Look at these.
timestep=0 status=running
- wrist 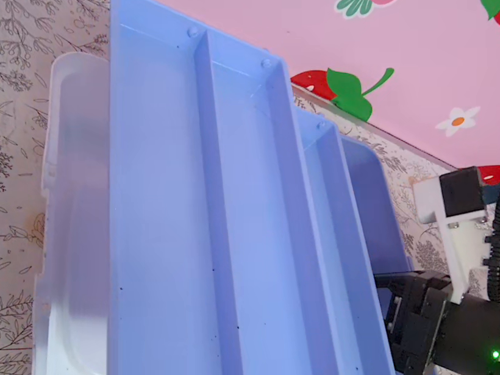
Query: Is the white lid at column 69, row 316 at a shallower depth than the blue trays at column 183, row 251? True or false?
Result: False.
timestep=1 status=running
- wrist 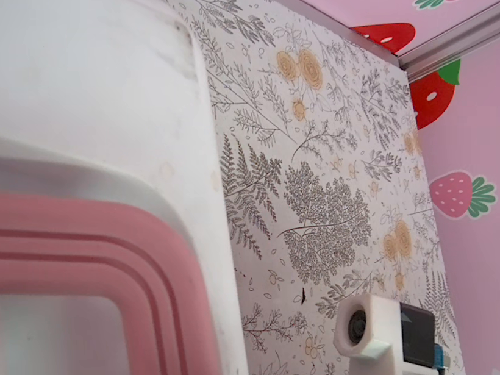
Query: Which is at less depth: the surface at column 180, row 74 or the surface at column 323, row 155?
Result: The surface at column 180, row 74.
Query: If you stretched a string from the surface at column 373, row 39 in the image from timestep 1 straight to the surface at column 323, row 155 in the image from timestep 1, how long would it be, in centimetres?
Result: Around 27.4 cm.
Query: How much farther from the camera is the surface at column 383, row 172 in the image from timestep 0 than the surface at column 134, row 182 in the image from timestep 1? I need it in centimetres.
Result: 32.4 cm.
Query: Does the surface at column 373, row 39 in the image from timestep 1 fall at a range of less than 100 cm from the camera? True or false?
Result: True.
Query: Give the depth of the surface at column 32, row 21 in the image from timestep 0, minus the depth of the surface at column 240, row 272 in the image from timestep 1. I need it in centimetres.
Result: 7.8 cm.
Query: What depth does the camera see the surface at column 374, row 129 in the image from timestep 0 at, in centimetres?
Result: Around 64.6 cm.
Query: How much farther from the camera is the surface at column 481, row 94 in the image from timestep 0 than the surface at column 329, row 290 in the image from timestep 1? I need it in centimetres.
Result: 26.7 cm.
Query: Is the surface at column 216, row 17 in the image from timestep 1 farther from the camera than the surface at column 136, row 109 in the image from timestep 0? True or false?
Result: True.
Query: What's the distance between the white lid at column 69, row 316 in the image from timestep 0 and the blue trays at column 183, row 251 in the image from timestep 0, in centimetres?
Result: Around 11.9 cm.
